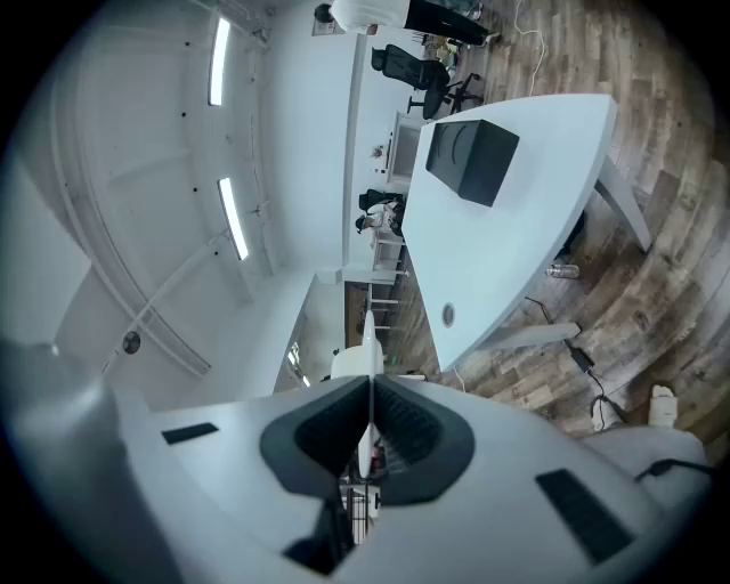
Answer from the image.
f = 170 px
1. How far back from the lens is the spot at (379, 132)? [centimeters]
about 232.6 centimeters
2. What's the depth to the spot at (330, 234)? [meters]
about 3.467 meters
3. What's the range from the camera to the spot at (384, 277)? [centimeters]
about 405.7 centimeters
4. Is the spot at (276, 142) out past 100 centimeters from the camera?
yes
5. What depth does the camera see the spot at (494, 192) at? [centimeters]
about 24.0 centimeters
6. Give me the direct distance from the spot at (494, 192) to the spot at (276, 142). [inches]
about 149.1 inches
